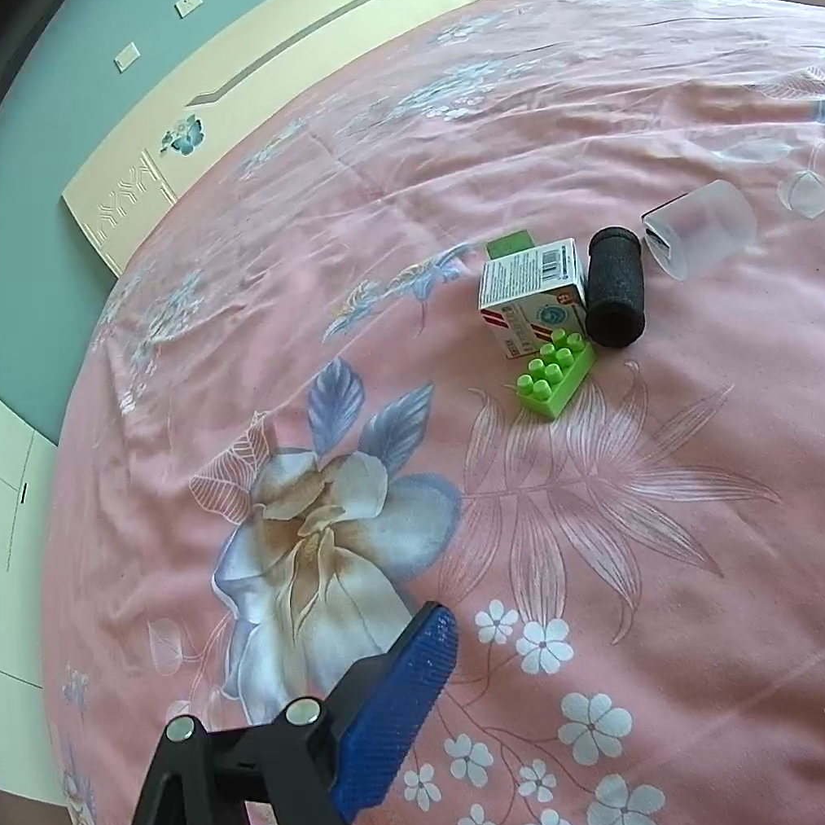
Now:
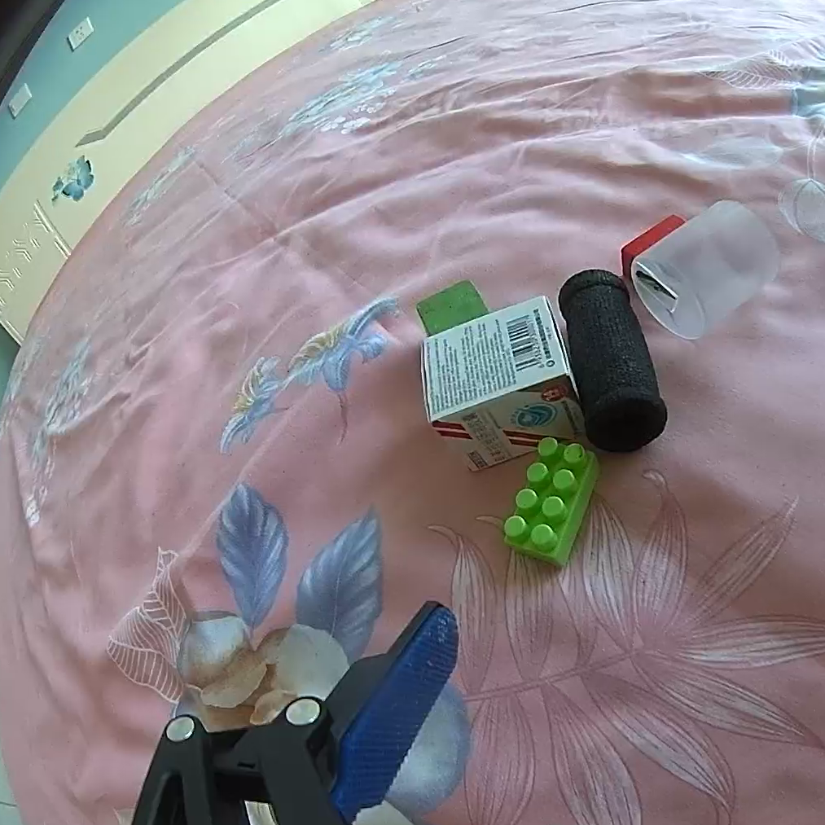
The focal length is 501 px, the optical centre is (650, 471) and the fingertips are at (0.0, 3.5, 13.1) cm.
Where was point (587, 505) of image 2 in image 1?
[581, 381]
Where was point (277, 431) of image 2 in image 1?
[371, 325]
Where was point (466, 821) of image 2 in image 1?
[435, 585]
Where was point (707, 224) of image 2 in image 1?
[700, 196]
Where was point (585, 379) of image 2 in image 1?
[590, 292]
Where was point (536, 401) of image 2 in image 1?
[553, 302]
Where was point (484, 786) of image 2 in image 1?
[456, 559]
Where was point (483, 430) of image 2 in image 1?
[516, 322]
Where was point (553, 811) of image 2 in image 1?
[499, 586]
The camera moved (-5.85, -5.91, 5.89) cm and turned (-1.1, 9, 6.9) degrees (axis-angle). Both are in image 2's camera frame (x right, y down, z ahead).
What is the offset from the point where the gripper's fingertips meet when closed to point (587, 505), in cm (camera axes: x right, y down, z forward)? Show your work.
Same point in image 1: (581, 381)
Lens distortion: small
With the camera's turn undone = (581, 381) rotated by (1.1, -9, -6.9) degrees = (487, 382)
Shift in y = 382 - 505 = -123 px
Pixels from centre = 382 - 471 = -89 px
Depth = (focal length * move down - pixels from centre * move ahead) / shift = (501 * (-5.91) - (-89) * 5.89) / (-123) = (-2960.91 - (-524.21)) / (-123) = -2436.7 / (-123) = 19.8 cm
Right of the camera = (x - centre x) * depth / focal length = (587 - 650) * 19.8 / 501 = -2.5 cm
Down from the camera = (y - centre y) * depth / focal length = (505 - 471) * 19.8 / 501 = 1.3 cm
From the fingertips = (right, down, depth) - fingertips = (-2.5, 1.3, 19.8) - (0.0, 3.5, 13.1) = (-2.5, -2.2, 6.7) cm
Would the fingertips close on that exact spot? no
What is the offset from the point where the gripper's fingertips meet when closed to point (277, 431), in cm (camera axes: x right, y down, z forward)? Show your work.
Same point in image 1: (371, 325)
Lens distortion: too large to triangulate
Depth: about 20.3 cm
Right of the camera: about -19.1 cm
Down from the camera: about -2.0 cm
From the fingertips = (right, down, depth) - fingertips = (-19.1, -2.0, 20.3) - (0.0, 3.5, 13.1) = (-19.1, -5.5, 7.2) cm
Would the fingertips close on that exact spot? no
